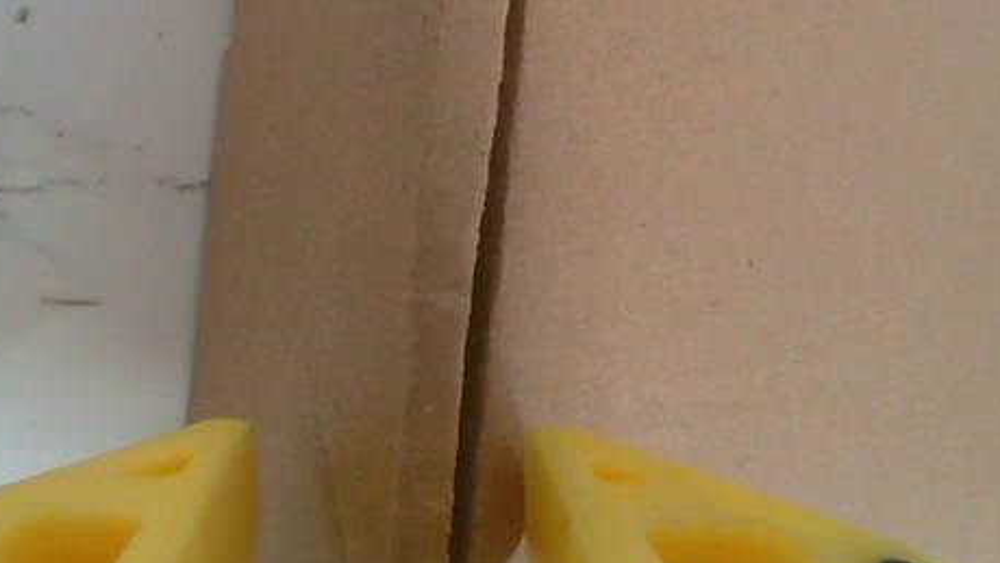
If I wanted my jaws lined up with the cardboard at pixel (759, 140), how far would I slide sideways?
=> right by 54 mm
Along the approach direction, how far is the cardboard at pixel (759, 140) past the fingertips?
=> 46 mm
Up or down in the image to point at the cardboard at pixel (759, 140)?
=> up
